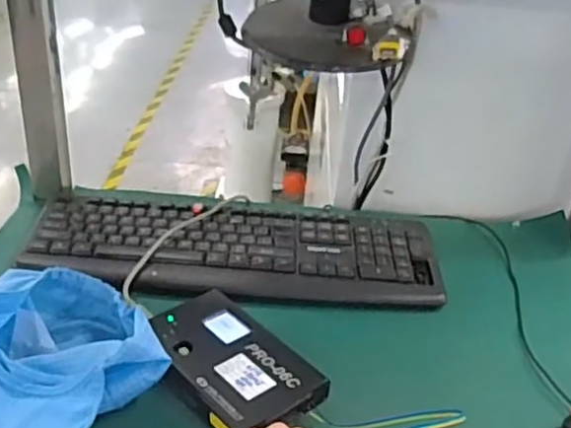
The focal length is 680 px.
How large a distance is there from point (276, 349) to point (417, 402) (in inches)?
5.07

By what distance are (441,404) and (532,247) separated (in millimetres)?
288

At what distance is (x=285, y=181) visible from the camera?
2.06 m

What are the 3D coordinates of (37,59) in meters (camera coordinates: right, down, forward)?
(-0.265, -0.165, 0.709)

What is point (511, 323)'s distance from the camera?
69.0cm

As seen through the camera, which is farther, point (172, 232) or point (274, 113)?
point (274, 113)

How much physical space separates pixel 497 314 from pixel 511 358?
6.4 cm

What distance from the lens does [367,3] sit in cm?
68.8

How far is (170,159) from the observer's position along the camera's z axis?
254.1 centimetres

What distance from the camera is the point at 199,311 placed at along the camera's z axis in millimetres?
628

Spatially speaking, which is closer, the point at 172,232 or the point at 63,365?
the point at 63,365

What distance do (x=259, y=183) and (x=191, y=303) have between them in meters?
1.45

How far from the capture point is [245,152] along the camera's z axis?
2.03 m

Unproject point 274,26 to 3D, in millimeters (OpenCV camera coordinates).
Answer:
(-12, -181, 665)

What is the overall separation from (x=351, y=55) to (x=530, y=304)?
317mm

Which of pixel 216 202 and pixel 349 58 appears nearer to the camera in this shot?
pixel 349 58

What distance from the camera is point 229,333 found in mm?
605

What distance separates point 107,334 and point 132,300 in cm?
4.4

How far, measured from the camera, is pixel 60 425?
509 mm

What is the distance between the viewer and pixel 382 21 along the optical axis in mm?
688

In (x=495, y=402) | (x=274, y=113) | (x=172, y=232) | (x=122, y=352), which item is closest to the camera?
(x=122, y=352)

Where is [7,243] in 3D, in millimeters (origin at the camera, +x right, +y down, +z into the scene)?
(-318, 33, 748)

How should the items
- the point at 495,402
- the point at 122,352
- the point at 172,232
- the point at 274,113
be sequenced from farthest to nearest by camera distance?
the point at 274,113, the point at 172,232, the point at 495,402, the point at 122,352
